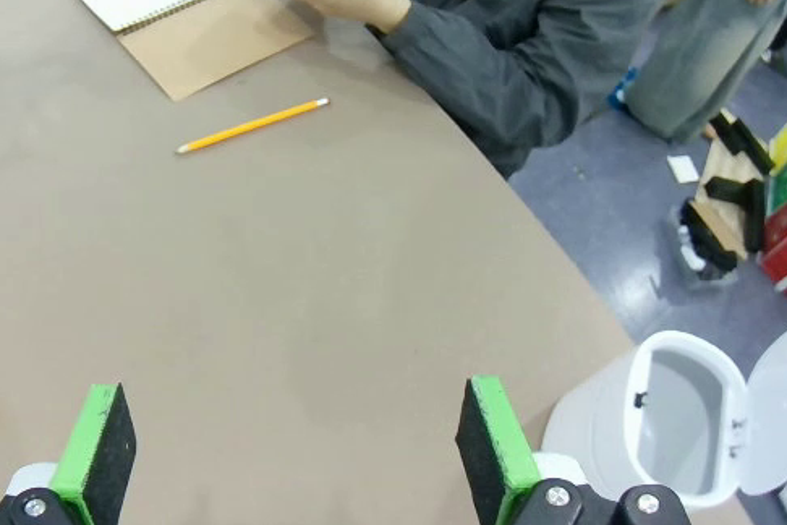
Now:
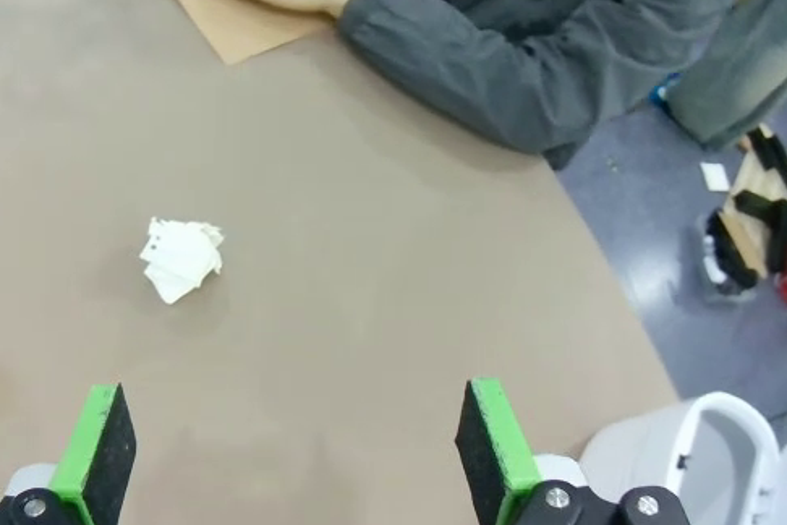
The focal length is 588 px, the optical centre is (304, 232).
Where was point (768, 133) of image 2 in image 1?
[731, 118]
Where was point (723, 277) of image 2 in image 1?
[702, 264]
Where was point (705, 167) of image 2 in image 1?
[672, 161]
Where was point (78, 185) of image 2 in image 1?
[47, 220]
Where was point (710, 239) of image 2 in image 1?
[684, 228]
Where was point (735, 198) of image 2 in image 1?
[706, 186]
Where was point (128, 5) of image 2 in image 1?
[83, 58]
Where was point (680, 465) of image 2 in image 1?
[638, 404]
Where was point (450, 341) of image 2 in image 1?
[407, 326]
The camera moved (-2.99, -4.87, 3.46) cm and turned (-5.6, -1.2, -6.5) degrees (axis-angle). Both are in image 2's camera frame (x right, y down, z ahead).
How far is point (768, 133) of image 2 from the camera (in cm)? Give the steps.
Same point in image 1: (731, 118)
Lens distortion: too large to triangulate
Estimated depth ≈ 195.4 cm
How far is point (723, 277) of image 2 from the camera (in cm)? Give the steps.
Same point in image 1: (702, 264)
Lens distortion: too large to triangulate
Estimated depth ≈ 151.1 cm
